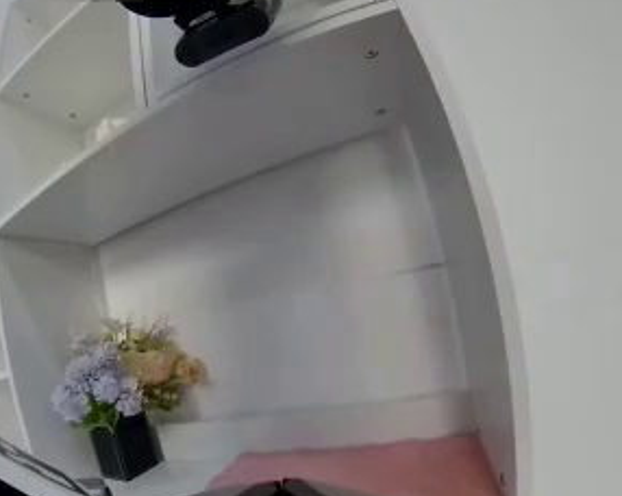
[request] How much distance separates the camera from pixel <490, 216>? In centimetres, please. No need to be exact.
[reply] Roughly 26 cm
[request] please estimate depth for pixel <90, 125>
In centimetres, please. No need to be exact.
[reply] Roughly 76 cm
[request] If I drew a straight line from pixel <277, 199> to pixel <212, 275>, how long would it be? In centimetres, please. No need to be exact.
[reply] Roughly 19 cm
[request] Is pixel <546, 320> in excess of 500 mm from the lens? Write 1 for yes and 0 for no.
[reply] 0
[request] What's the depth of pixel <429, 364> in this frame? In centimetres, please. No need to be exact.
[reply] Roughly 49 cm
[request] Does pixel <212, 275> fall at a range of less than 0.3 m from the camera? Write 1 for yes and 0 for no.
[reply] 0
